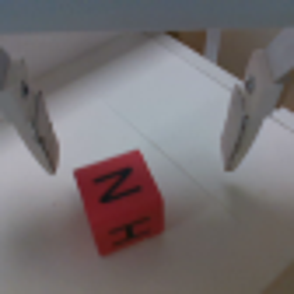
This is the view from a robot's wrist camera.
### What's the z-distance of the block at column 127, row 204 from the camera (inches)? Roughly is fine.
~6 inches.

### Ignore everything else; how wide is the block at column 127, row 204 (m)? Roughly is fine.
~0.03 meters.

